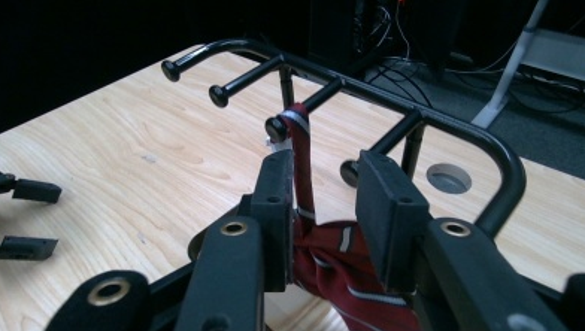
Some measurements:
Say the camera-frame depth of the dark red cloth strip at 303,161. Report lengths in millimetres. 165 mm
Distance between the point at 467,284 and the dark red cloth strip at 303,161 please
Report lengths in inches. 4.6 in
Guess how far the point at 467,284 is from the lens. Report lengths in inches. 2.1 in
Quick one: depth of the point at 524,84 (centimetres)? 169.5 cm
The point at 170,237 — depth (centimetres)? 33.3 cm
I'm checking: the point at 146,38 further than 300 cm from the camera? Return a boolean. false
